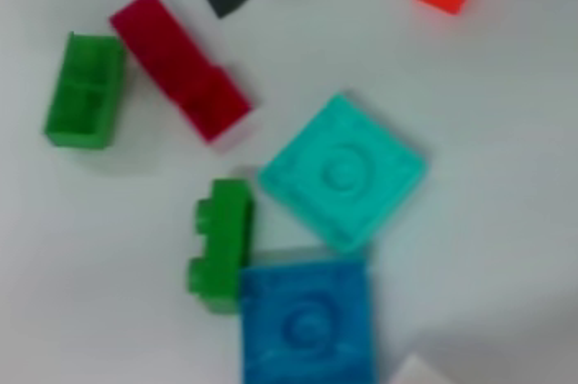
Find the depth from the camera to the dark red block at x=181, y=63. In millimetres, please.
The camera sees the dark red block at x=181, y=63 at a depth of 284 mm.

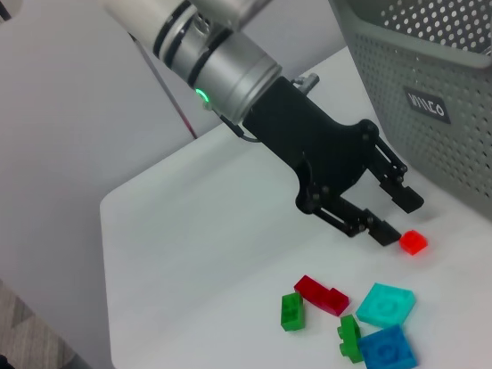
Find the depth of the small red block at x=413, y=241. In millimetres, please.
The camera sees the small red block at x=413, y=241 at a depth of 439 mm.

